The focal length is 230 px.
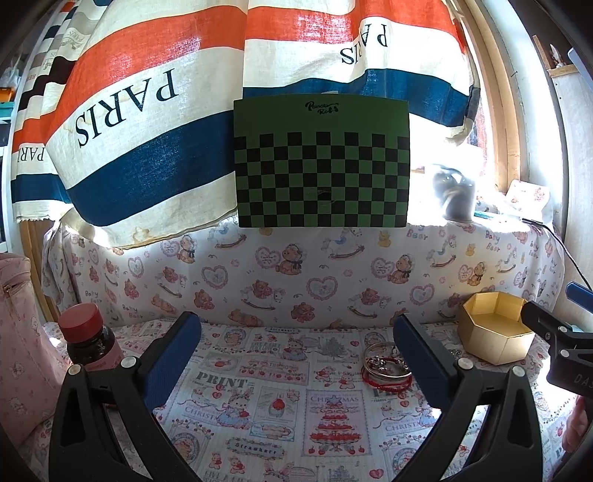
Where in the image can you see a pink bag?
(19, 334)

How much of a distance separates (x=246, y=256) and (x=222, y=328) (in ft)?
0.358

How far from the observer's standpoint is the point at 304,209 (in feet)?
0.703

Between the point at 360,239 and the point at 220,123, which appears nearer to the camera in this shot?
the point at 220,123

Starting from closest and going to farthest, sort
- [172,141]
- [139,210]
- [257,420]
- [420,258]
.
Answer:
[257,420]
[172,141]
[139,210]
[420,258]

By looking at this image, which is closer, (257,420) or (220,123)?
(257,420)

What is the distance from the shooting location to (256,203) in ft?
0.707

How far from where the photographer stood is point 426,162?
259 mm

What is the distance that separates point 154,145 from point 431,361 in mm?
248

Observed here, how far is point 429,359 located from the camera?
67 millimetres

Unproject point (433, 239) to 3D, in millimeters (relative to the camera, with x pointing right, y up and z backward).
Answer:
(164, 10, -233)

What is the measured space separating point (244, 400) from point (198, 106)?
27.2cm

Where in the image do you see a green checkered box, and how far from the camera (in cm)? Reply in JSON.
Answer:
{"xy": [322, 163], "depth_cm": 19.8}

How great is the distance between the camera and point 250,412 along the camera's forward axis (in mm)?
154

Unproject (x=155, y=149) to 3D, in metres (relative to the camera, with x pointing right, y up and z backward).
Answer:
(-0.129, 0.091, -0.169)

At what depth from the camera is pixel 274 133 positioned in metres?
0.191

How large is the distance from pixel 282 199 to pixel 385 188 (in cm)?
10.0

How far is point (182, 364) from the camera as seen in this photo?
80 mm

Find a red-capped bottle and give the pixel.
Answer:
(89, 337)

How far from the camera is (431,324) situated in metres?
0.259
